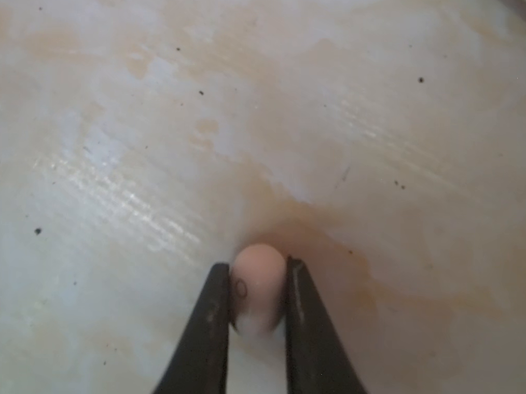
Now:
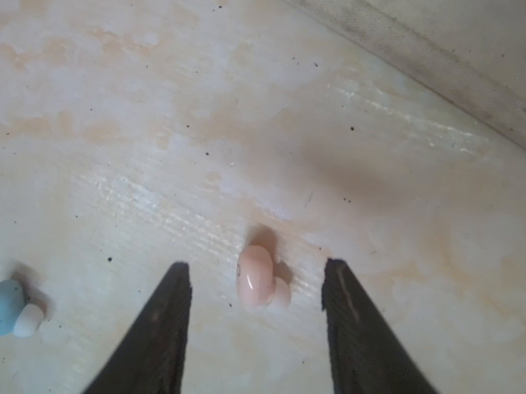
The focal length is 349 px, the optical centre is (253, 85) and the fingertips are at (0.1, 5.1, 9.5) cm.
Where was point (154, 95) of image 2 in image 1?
out of view
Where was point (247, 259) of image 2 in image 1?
[245, 256]
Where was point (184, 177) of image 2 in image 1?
[163, 122]
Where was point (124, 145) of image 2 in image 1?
[81, 66]
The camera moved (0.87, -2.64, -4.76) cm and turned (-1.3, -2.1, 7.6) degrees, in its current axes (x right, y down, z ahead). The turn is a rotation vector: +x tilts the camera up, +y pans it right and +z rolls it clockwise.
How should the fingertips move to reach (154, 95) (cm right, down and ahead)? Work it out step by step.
In image 1: out of view, so can't triangulate
Depth by eye ≈ 15.3 cm
Right of the camera = (x - centre x) × depth / focal length = (154 - 253) × 15.3 / 349 = -4.3 cm
Down from the camera = (y - centre y) × depth / focal length = (95 - 85) × 15.3 / 349 = 0.4 cm
Offset = (right, down, depth) - fingertips = (-4.3, 0.4, 15.3) - (0.1, 5.1, 9.5) = (-4.4, -4.7, 5.8) cm
If I closed now, would that point be between the fingertips? no
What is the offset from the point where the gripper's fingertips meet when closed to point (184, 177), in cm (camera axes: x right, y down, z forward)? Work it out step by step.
In image 1: (163, 122)
Lens distortion: small, but non-square pixels can throw off triangulation
Depth by eye ≈ 15.3 cm
Right of the camera ≈ -3.0 cm
Down from the camera ≈ 3.8 cm
Offset = (right, down, depth) - fingertips = (-3.0, 3.8, 15.3) - (0.1, 5.1, 9.5) = (-3.1, -1.3, 5.8) cm
If I closed now, would that point be between the fingertips? no
